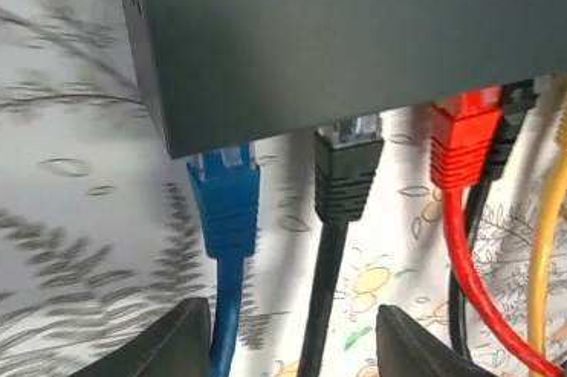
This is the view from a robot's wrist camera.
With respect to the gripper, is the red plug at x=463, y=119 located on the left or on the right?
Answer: Right.
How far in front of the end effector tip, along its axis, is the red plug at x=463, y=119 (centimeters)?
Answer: That'd be 2.5 centimeters.
